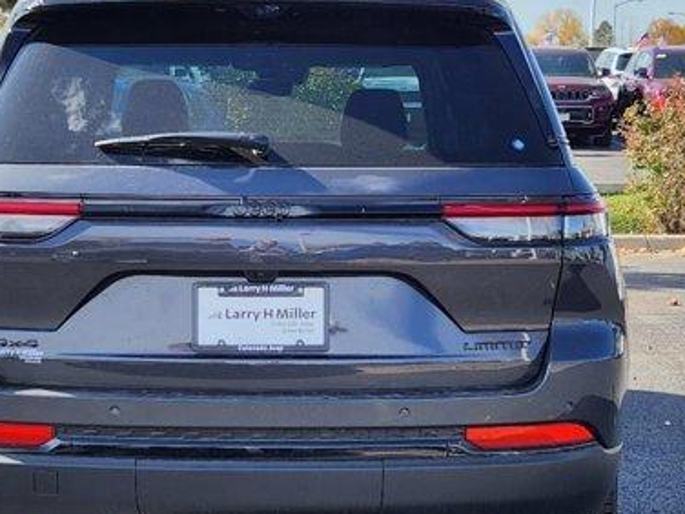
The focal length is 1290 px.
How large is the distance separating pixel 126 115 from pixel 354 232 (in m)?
0.68

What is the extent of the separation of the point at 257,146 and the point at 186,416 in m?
0.70

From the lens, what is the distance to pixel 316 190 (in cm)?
321

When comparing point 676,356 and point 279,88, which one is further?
point 676,356

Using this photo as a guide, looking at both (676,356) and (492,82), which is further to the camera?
(676,356)

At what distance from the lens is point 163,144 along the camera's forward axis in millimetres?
3245

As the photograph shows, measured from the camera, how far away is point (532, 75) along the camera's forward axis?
11.5 ft

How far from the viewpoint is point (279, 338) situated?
10.5 feet

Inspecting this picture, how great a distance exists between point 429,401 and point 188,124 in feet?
3.09

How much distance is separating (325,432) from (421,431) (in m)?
0.24

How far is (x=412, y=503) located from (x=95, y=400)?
84 cm

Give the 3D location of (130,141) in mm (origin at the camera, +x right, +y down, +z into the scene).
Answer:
(-535, -291, 3233)

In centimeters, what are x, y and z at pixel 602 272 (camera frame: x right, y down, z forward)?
(67, 4, 337)

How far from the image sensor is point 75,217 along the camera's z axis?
10.4ft

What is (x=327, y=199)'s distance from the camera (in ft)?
10.5

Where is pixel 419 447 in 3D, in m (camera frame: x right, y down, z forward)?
(0.20, 0.48, 3.25)

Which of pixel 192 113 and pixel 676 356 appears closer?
pixel 192 113

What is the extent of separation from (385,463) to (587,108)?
22.0m

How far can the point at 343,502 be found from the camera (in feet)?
10.6

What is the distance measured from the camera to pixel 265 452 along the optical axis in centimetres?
323

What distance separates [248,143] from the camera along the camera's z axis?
3.25 metres
